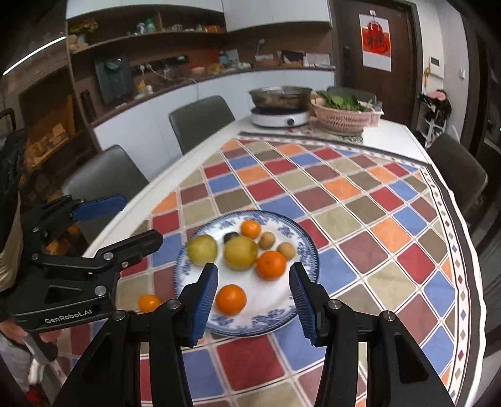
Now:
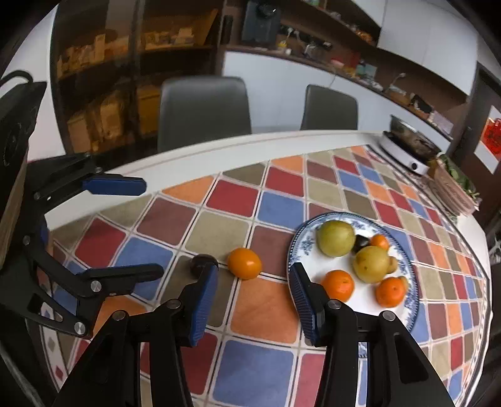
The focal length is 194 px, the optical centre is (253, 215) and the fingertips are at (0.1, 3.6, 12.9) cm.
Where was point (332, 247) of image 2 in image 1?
[199, 260]
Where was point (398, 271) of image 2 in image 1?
[278, 240]
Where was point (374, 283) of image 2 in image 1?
[252, 266]
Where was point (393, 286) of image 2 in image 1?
[265, 262]
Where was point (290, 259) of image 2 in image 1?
[175, 285]
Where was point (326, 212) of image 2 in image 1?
[197, 231]
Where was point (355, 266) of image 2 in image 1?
[227, 263]
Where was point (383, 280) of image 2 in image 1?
[258, 259]
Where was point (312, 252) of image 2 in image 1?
[191, 270]
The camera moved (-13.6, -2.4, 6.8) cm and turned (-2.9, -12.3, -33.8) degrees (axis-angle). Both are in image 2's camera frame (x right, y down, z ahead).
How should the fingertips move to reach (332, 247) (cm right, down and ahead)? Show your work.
In image 1: (199, 260)
Lens distortion: too large to triangulate
Estimated depth ≈ 21.4 cm
Right of the camera ≈ 9.3 cm
Down from the camera ≈ 3.7 cm
Offset = (right, down, depth) - fingertips = (9.3, 3.7, 21.4) - (0.1, 3.6, 12.9) = (9.2, 0.1, 8.5) cm
Between the fingers? no
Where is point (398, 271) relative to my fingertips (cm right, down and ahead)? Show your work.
In image 1: (278, 240)
Lens distortion: too large to triangulate
Estimated depth ≈ 22.5 cm
Right of the camera ≈ 22.2 cm
Down from the camera ≈ 8.5 cm
Offset = (right, down, depth) - fingertips = (22.2, 8.5, 22.5) - (0.1, 3.6, 12.9) = (22.1, 4.9, 9.6) cm
Between the fingers? no
